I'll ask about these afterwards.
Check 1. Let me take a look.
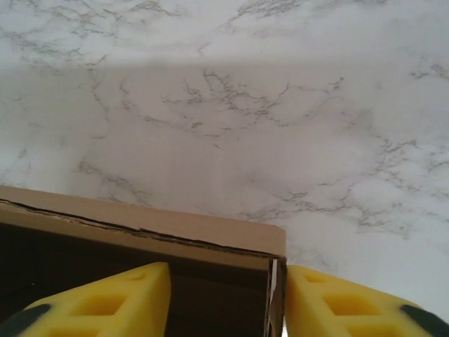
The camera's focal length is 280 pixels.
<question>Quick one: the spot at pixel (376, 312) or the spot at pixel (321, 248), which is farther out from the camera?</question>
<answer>The spot at pixel (321, 248).</answer>
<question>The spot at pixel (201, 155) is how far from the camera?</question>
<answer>29.8 cm.</answer>
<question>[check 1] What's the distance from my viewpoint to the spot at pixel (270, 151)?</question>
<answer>28.6 cm.</answer>
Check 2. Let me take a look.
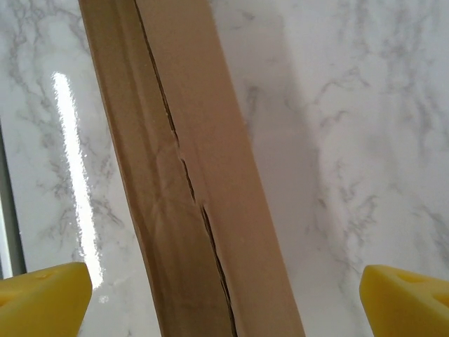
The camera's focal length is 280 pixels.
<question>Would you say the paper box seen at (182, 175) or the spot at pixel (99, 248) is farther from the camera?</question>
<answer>The spot at pixel (99, 248).</answer>
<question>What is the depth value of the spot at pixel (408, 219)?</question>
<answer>31.1 cm.</answer>
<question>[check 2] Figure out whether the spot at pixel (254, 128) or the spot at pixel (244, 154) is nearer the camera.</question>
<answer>The spot at pixel (244, 154).</answer>
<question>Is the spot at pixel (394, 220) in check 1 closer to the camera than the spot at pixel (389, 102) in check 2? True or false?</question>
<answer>True.</answer>
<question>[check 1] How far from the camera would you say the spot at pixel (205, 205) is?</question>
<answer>29.2 cm.</answer>
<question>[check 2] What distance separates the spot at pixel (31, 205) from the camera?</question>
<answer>27.2 cm.</answer>
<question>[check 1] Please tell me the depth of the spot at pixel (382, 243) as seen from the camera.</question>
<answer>25.8 cm.</answer>
